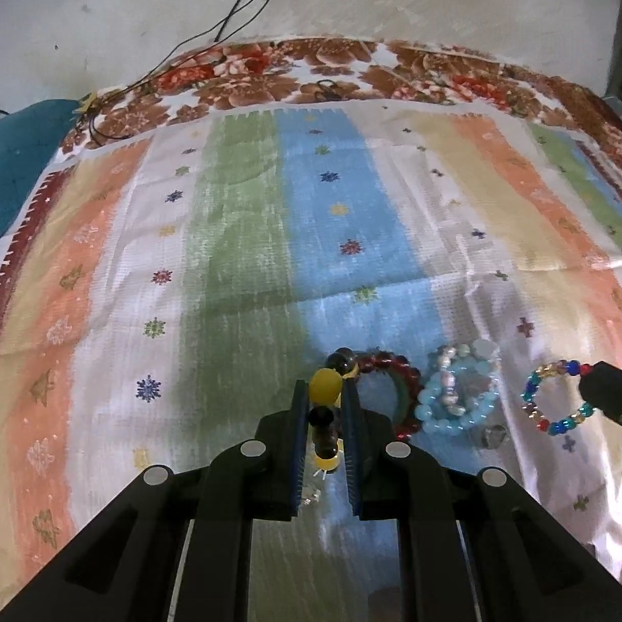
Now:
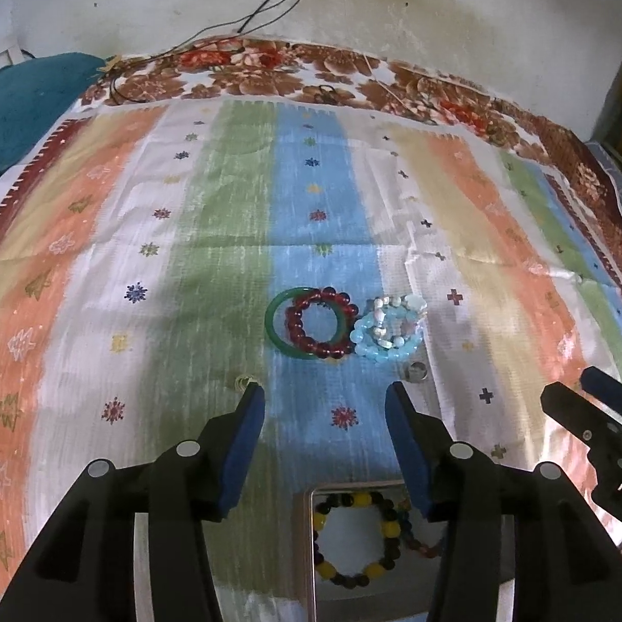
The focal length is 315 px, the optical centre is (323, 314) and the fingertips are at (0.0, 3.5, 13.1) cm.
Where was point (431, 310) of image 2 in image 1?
[503, 351]
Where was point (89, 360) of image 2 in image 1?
[114, 478]
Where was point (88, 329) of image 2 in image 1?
[105, 441]
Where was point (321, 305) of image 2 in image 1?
[374, 371]
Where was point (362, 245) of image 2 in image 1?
[412, 281]
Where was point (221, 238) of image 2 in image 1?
[237, 299]
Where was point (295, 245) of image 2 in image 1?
[330, 295]
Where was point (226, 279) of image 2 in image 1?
[252, 356]
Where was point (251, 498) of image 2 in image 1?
[323, 610]
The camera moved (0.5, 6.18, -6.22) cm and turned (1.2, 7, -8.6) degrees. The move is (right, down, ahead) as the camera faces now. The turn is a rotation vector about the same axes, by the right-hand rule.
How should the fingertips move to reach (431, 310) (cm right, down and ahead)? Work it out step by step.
In image 1: (503, 351)
Lens distortion: too large to triangulate
Estimated depth ≈ 31.4 cm
Right of the camera ≈ 11.2 cm
Down from the camera ≈ -0.4 cm
From the fingertips = (right, down, depth) - fingertips = (11.2, -0.4, 31.4) - (0.0, 3.5, 13.1) = (11.2, -3.9, 18.3) cm
Would the fingertips close on that exact spot? no
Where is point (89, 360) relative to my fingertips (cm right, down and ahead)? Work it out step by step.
In image 1: (114, 478)
Lens distortion: too large to triangulate
Estimated depth ≈ 21.5 cm
Right of the camera ≈ -20.2 cm
Down from the camera ≈ 4.0 cm
From the fingertips = (right, down, depth) - fingertips = (-20.2, 4.0, 21.5) - (0.0, 3.5, 13.1) = (-20.2, 0.5, 8.4) cm
Would the fingertips close on that exact spot? no
